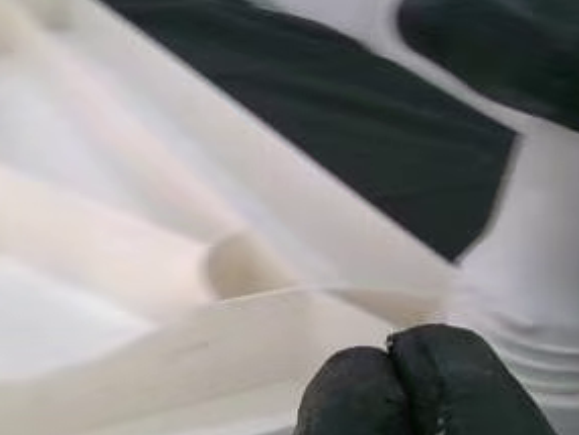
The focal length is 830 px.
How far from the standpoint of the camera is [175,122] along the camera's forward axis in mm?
322

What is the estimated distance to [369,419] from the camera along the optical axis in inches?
2.97

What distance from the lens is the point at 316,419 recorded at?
0.258 ft

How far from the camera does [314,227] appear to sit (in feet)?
0.82

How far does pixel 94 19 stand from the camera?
1.361ft

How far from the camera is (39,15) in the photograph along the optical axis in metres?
0.44

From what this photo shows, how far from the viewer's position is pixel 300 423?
0.08 meters
